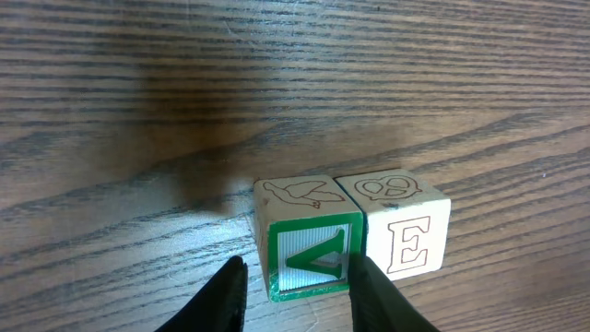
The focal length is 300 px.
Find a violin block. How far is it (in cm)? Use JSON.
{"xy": [404, 207], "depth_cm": 9.5}
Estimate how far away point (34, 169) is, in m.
0.09
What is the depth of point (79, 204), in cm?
9.9
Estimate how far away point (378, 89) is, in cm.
11.0
